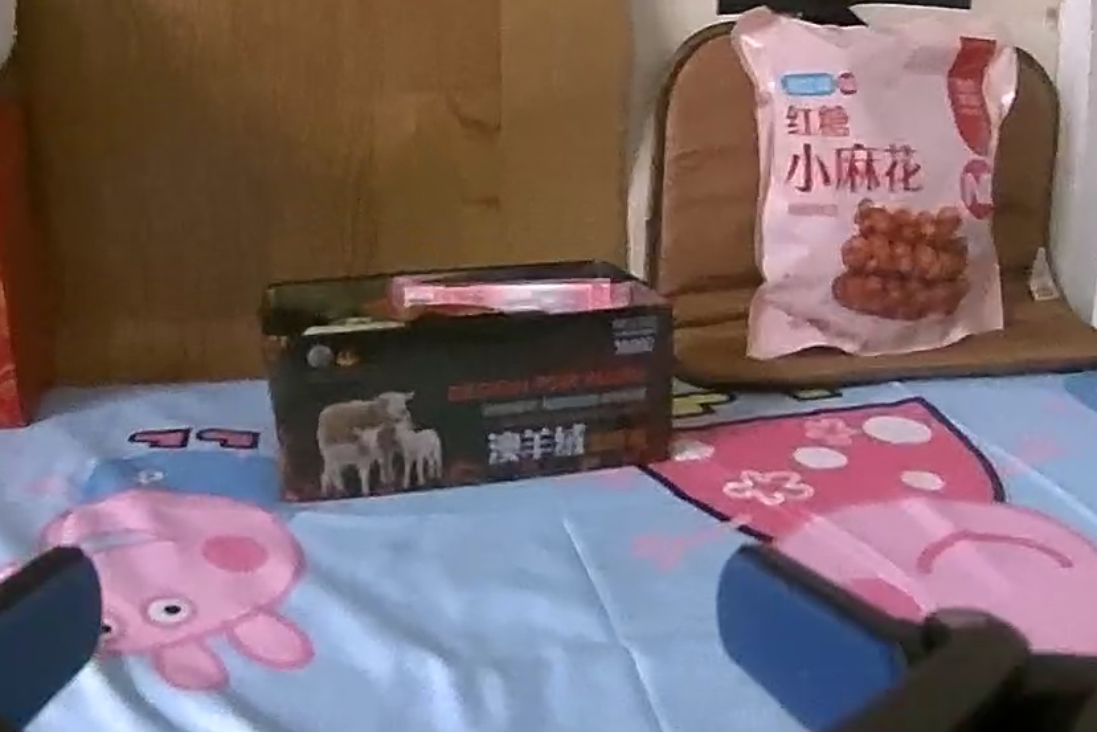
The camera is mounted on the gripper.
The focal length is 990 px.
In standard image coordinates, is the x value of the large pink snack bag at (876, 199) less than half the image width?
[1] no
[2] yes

[1] no

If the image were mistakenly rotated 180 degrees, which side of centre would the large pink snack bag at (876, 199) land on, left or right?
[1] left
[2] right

[1] left

